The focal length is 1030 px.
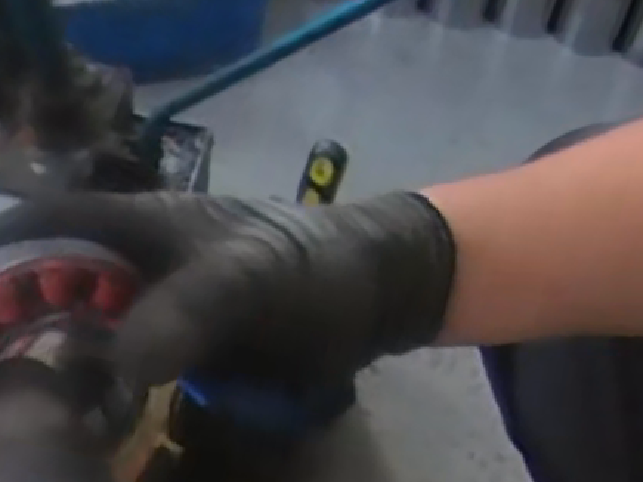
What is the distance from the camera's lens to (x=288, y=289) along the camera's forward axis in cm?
33.7

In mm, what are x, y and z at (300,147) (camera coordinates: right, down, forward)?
(-27, -120, 1318)

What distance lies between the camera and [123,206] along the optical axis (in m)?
0.367

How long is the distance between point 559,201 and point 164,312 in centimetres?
19.2

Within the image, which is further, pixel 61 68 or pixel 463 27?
pixel 463 27

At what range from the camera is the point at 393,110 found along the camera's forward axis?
1393 millimetres

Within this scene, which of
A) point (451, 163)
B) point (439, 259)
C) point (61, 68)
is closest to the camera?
point (439, 259)

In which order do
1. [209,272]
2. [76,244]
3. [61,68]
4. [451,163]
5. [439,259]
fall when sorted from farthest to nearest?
[451,163]
[61,68]
[439,259]
[76,244]
[209,272]

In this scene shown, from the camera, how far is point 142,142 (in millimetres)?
734

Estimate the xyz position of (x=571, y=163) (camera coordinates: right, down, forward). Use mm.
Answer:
(105, -33, 446)

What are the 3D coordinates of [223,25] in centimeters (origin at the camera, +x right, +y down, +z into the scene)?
(-11.9, -26.3, 125.1)

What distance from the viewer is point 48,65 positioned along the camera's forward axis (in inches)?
27.92

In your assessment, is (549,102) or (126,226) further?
(549,102)

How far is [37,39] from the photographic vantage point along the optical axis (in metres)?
0.706

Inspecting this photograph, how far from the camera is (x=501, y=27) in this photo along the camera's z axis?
1.437 meters

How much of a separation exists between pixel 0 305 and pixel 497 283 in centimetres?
18.9

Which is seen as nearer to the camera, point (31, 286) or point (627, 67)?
point (31, 286)

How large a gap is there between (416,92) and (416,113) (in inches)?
1.55

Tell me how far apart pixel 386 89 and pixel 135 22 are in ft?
1.243

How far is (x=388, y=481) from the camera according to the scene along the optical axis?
3.131ft

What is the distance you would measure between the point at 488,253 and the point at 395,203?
0.040 meters

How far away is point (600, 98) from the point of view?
4.605 feet

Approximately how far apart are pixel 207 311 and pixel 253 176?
990 mm
